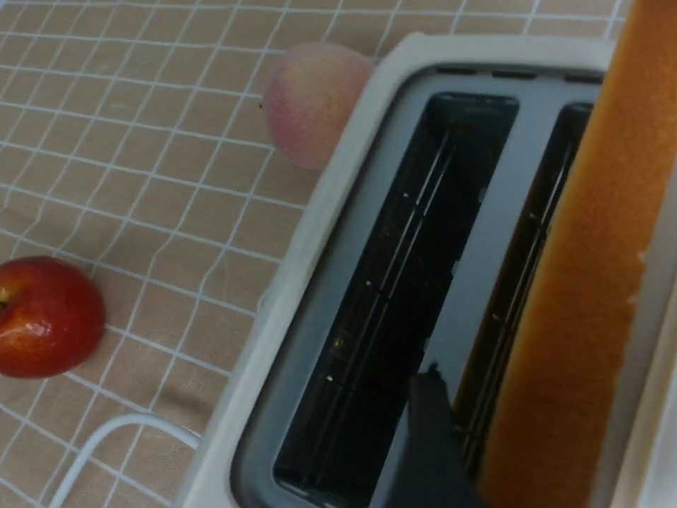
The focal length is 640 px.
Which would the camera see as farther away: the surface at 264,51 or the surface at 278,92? the surface at 264,51
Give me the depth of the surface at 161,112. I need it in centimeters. roughly 53.7 cm
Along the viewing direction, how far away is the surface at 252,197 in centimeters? roughly 45.4 cm
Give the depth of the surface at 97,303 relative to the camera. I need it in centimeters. roughly 44.4 cm
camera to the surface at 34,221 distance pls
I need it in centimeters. roughly 54.8 cm
